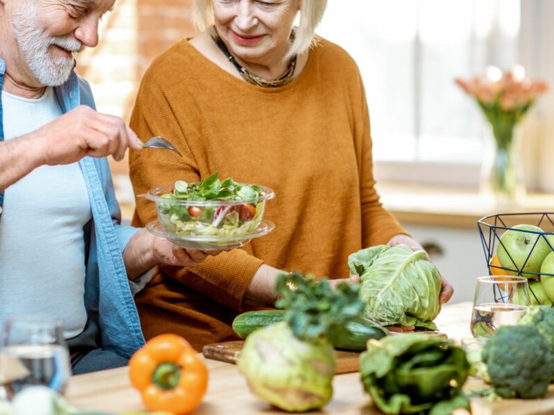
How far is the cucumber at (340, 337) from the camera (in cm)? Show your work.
Opposite edges: (233, 320), (385, 336)
Physical span: about 26.4 cm
Span in pixels = sqrt((385 - 233)^2 + (336 - 320)^2) = 153 px
Focal length: about 1000 px
Depth = focal length * physical span / span in pixels = 1000 * 26.4 / 153 = 172.5 cm
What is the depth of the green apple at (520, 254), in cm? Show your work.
Opposite edges: (496, 249), (551, 249)
Physical span: about 10.1 cm
Span in pixels = 551 - 496 = 55 px
Depth = focal length * physical span / span in pixels = 1000 * 10.1 / 55 = 183.6 cm
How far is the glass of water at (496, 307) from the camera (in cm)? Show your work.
Opposite edges: (484, 275), (484, 339)
Physical span: about 11.1 cm
Span in pixels = 339 - 275 = 64 px
Depth = focal length * physical span / span in pixels = 1000 * 11.1 / 64 = 173.4 cm
